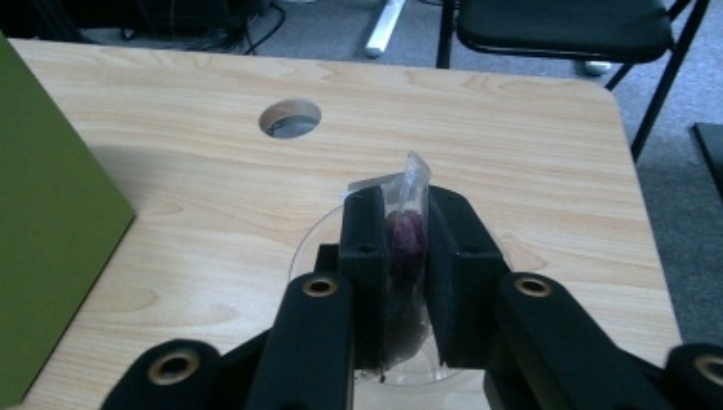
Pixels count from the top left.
If you measured from the camera, how much farther would the spot at 264,85 be than the green box @ 23,213? Use a full sentence.
Compared with the green box @ 23,213, the spot at 264,85 is farther from the lens by 170 millimeters.
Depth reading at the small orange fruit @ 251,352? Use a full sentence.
I can't find the small orange fruit in this picture.
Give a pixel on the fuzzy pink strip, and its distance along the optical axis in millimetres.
No fuzzy pink strip in view, so I can't say.
At which pixel can you see a wooden table, and how far away, in millimetres?
492,148, 298 millimeters
